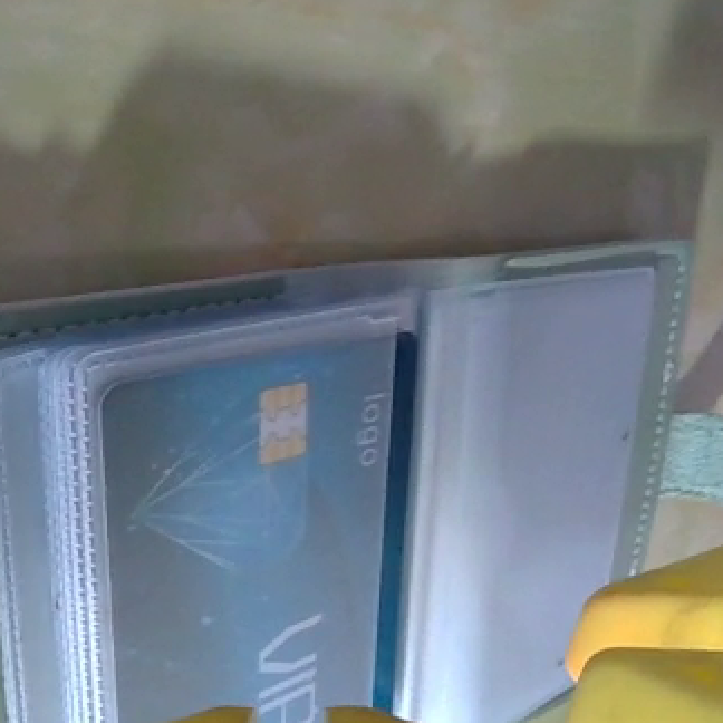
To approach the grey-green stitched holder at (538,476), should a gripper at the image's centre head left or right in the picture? right
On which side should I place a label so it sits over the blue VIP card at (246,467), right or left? left
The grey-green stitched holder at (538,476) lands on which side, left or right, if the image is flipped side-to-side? left
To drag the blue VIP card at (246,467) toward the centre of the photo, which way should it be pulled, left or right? right
